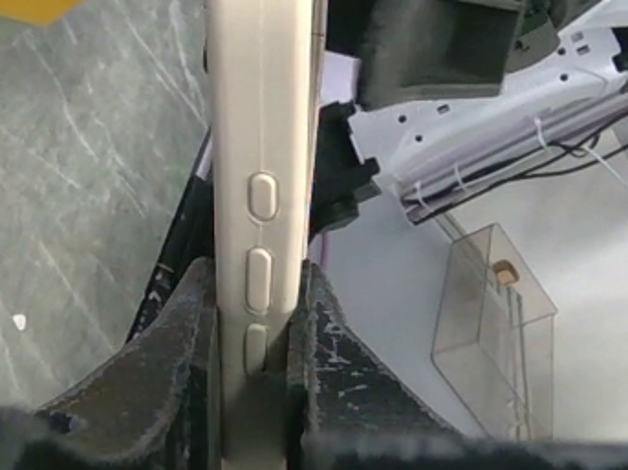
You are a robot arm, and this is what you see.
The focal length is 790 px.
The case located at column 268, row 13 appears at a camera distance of 9.2 cm.
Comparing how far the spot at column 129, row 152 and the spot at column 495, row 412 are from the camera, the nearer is the spot at column 129, row 152.
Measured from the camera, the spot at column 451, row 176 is 94.2 cm away.
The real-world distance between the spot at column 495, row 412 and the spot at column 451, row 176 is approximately 27.5 cm.
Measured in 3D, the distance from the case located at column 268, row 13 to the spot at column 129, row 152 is 54.1 cm.
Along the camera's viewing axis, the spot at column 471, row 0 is 19.8 cm out.
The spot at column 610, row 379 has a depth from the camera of 148.8 cm.
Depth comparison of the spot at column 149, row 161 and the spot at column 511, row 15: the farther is the spot at column 149, row 161.
